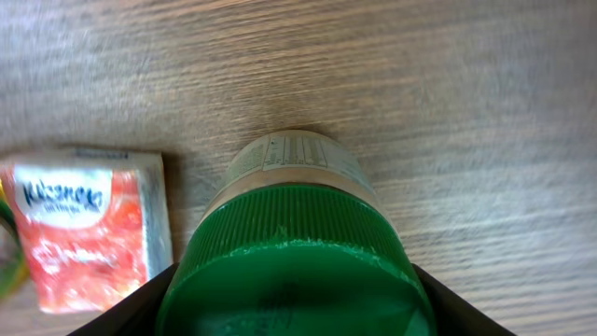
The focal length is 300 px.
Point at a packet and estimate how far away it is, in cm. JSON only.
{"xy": [86, 194], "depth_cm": 11.5}
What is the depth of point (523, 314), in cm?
18.0
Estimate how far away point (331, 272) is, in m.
0.066
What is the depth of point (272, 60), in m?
0.125
